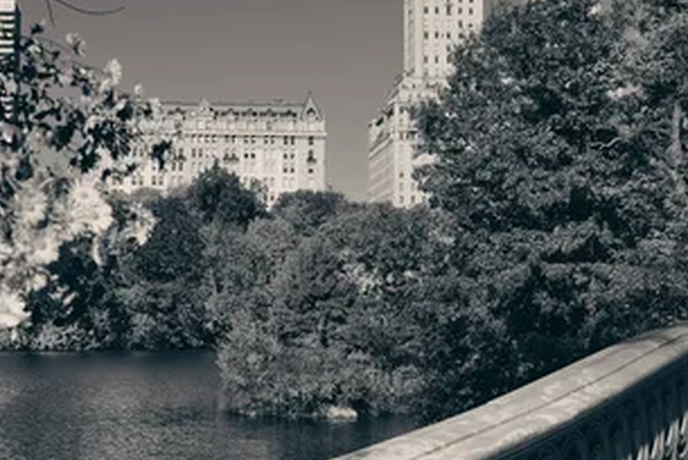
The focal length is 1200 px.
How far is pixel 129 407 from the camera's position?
159 feet

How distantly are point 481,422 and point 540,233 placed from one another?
1107 inches

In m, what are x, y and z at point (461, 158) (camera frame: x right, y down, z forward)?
(3.18, -1.95, 33.12)

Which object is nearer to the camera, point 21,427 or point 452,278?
point 452,278

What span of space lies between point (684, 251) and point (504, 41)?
8.11 m

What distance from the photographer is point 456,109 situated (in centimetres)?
3496

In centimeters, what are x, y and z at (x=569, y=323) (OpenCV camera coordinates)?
(620, 258, 3398)

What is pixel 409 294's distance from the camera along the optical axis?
3701 cm

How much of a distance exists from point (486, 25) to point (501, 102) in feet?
8.42

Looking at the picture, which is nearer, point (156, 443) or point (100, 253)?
point (100, 253)

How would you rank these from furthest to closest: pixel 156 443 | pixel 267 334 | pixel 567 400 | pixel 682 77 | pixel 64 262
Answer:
1. pixel 267 334
2. pixel 156 443
3. pixel 682 77
4. pixel 567 400
5. pixel 64 262

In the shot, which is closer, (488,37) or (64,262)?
(64,262)

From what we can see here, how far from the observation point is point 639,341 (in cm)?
695

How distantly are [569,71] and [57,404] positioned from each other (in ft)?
88.2

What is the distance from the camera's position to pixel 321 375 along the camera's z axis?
4604 cm

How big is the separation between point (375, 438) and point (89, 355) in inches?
1625

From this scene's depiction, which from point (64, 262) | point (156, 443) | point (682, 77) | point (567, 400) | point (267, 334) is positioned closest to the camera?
point (64, 262)

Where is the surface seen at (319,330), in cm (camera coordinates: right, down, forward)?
(-100, 395, 4751)

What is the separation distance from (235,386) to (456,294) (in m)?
16.6

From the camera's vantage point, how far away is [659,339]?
713cm

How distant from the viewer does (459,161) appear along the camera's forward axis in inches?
1305

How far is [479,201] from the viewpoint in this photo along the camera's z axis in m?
33.2

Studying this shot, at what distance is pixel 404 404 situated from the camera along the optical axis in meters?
45.4
